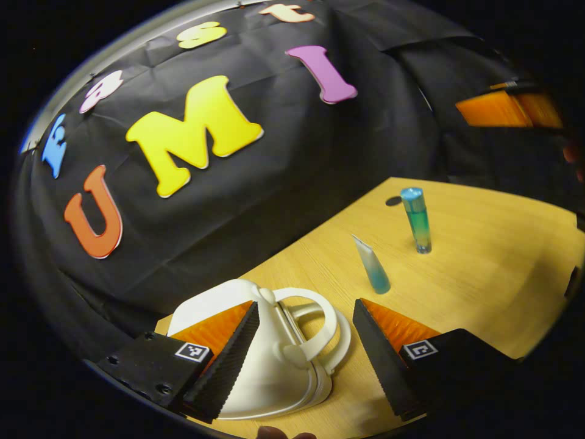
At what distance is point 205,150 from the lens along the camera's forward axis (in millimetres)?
434

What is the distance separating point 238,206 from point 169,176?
21.8 cm

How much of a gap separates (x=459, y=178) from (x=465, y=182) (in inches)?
1.17

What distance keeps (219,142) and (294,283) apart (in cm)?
43.2

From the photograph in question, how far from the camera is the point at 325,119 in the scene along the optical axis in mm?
487

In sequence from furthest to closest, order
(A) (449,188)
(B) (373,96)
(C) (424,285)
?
(B) (373,96)
(A) (449,188)
(C) (424,285)

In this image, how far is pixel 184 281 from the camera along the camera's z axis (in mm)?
507

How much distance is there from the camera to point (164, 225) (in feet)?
1.49

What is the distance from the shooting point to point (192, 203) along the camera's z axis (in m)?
0.46

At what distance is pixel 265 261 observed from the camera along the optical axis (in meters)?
0.56

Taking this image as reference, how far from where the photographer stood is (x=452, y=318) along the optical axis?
0.15m

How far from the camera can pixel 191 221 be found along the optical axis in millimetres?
472

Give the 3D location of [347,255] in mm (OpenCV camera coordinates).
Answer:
(118, 87, 395)

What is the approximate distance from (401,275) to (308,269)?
213 mm

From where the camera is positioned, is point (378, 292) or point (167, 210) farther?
point (167, 210)

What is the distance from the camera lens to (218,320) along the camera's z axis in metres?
0.10

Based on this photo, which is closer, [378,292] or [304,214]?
[378,292]

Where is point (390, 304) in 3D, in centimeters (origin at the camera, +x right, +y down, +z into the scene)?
(14.3, 14.4, 23.3)

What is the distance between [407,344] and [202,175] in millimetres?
522

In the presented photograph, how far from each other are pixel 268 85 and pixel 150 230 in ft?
1.89

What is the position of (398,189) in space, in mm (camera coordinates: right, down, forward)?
(313, -102, 508)

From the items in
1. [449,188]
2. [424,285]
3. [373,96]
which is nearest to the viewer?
[424,285]

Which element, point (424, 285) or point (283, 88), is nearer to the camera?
point (424, 285)
